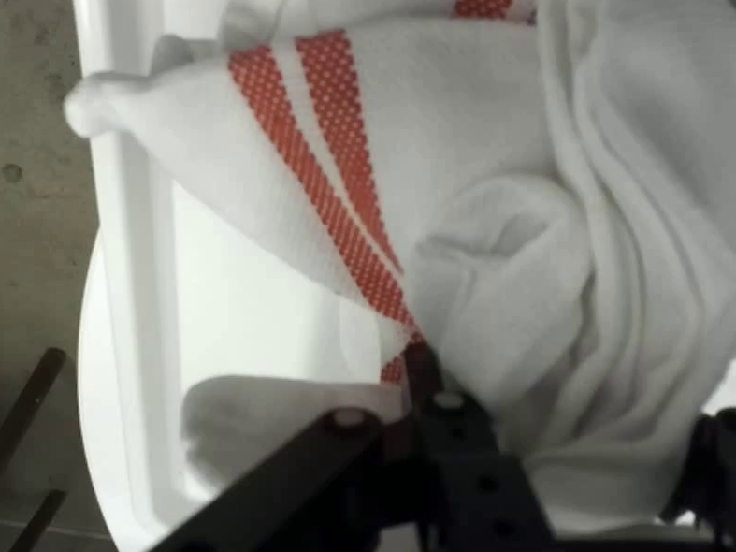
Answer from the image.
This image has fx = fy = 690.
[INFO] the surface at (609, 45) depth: 133 mm
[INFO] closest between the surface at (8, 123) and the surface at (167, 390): the surface at (167, 390)
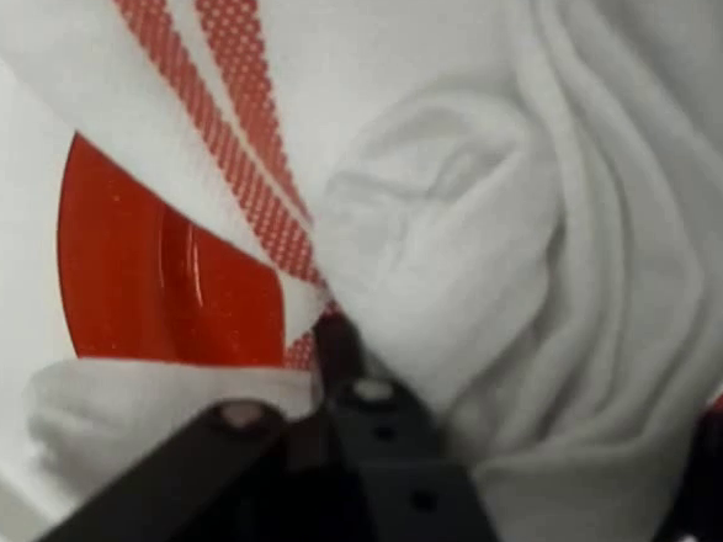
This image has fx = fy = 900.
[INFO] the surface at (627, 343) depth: 137 mm
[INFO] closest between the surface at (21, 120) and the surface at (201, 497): the surface at (201, 497)
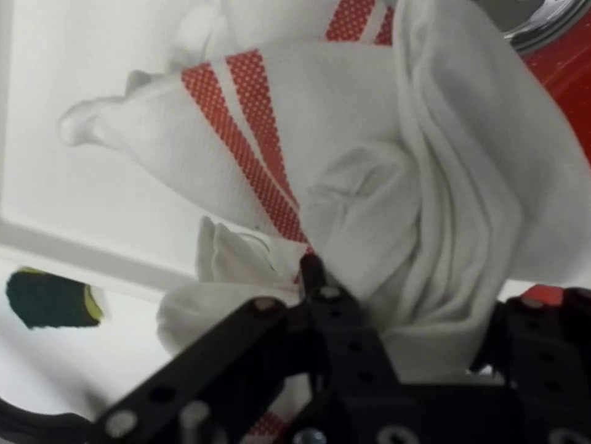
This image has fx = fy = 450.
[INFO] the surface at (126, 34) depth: 265 mm
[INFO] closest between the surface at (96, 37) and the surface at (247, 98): the surface at (247, 98)
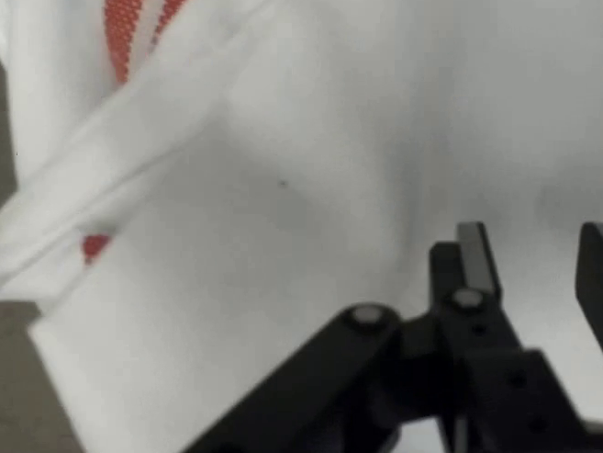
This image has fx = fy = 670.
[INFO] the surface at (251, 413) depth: 98 mm
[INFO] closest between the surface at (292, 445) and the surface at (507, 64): the surface at (292, 445)
